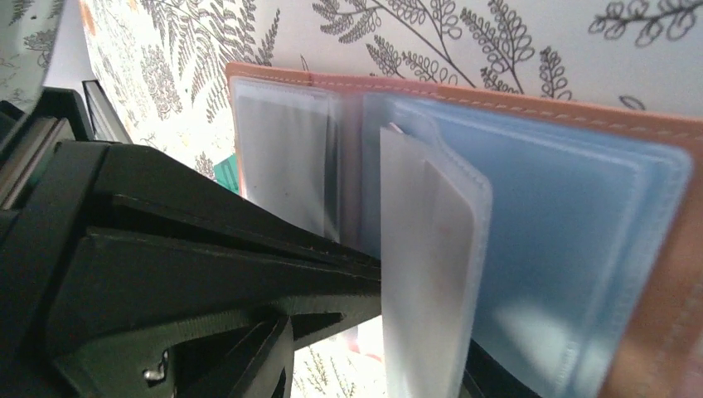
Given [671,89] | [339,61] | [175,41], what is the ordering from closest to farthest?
[671,89] → [339,61] → [175,41]

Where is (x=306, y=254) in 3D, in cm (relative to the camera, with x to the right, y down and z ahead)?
(-1.2, 1.4, 9.4)

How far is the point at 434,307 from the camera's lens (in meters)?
0.082

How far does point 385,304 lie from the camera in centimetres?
10.2

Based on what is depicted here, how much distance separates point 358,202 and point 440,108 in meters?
0.041

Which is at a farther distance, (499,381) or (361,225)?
(361,225)

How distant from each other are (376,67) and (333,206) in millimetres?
46

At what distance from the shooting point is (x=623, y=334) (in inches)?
2.76

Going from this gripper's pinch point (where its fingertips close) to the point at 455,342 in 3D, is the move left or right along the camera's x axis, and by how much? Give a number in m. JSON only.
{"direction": "right", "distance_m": 0.018}

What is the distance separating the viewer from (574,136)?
0.067 metres

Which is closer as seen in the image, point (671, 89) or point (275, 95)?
point (671, 89)

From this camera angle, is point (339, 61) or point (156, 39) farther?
point (156, 39)

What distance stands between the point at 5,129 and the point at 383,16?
0.096m

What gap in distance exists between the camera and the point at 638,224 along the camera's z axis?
0.063 m

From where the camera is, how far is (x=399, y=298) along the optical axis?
9.6cm

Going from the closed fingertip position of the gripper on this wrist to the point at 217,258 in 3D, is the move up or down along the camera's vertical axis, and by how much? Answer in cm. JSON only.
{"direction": "up", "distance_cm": 2.2}

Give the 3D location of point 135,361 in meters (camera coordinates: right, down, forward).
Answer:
(-0.041, 0.030, 0.066)

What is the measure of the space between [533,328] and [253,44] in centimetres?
13.7

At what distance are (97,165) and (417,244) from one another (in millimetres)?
76

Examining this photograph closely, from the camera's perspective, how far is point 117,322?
0.059m

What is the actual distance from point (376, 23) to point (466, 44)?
0.092 feet

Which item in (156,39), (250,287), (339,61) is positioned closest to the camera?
(250,287)

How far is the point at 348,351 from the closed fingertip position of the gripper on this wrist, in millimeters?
69

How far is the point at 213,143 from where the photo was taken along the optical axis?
202 millimetres

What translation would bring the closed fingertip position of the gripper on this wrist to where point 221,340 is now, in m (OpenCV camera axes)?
(-0.041, 0.007, 0.009)

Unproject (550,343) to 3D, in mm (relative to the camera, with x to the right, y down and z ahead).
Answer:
(45, 32, 81)

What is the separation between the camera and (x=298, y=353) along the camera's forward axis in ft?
0.653
